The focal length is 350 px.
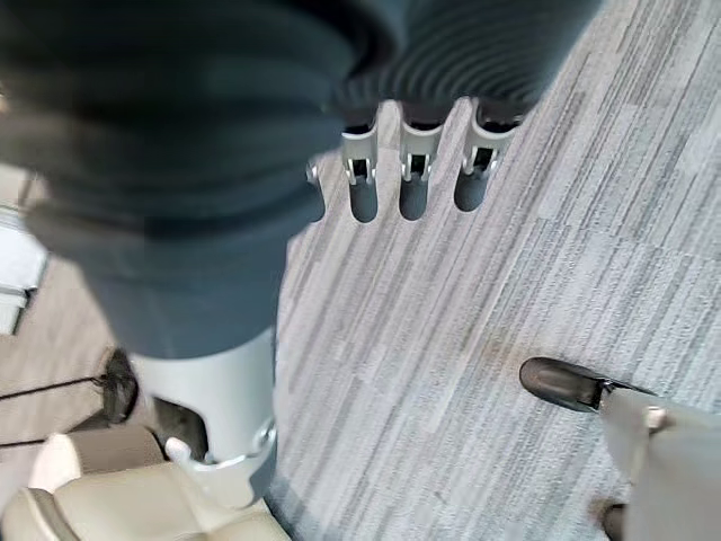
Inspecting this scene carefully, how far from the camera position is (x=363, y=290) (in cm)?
81.2

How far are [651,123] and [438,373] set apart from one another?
515mm

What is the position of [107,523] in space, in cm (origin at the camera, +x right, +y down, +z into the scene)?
(-44.5, 44.1, 66.6)

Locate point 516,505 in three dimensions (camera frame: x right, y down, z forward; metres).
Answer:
(0.272, 0.344, 0.567)

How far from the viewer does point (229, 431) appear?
7.0cm

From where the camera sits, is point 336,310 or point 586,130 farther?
point 336,310

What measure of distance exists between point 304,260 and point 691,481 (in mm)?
820

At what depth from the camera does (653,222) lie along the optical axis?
1.681ft

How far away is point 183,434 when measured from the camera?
0.224ft

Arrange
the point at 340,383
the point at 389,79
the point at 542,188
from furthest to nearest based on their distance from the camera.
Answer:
the point at 340,383
the point at 542,188
the point at 389,79

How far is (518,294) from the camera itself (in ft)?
1.99

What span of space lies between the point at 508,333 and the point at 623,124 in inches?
14.52

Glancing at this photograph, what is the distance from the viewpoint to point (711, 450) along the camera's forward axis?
25.4 cm

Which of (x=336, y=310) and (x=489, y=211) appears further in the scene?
(x=336, y=310)

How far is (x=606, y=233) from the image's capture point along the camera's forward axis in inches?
21.38

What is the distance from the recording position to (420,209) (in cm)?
18.9

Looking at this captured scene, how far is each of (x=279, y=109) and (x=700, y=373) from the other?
64.0cm

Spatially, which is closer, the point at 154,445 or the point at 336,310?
the point at 336,310

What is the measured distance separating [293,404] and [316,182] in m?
0.89

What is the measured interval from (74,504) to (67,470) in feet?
1.67

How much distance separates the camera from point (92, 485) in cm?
72.8

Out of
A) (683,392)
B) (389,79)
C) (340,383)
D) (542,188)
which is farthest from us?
(340,383)

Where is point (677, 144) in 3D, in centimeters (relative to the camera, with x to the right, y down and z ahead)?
(47.7, -20.6, 50.8)
